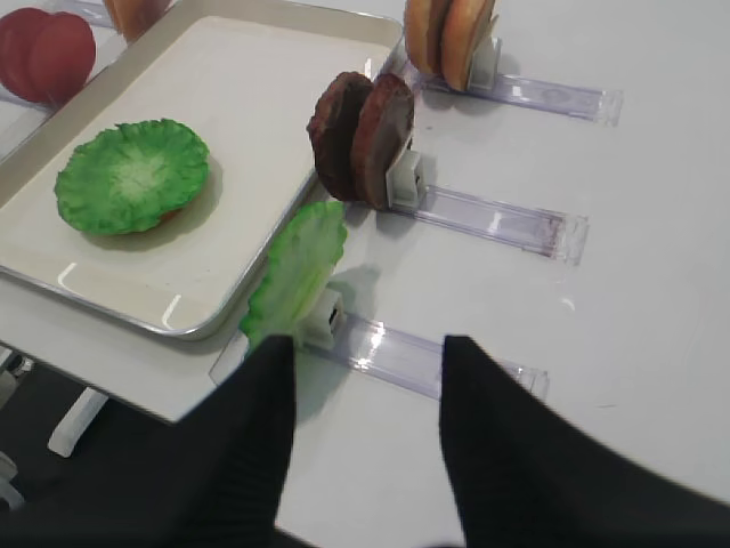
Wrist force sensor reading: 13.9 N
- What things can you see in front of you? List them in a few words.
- Toy lettuce, patties, buns, red slices, tray, clear rails
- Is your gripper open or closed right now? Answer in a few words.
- It is open
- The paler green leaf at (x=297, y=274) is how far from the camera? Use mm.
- 295 millimeters.
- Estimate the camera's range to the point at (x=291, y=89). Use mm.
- 520 millimeters.
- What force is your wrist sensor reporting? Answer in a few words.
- 13.9 N
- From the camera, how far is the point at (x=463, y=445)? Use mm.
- 100 millimeters.
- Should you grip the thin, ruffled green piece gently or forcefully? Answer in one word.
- Gently
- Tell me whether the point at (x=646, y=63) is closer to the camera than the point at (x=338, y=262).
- No.
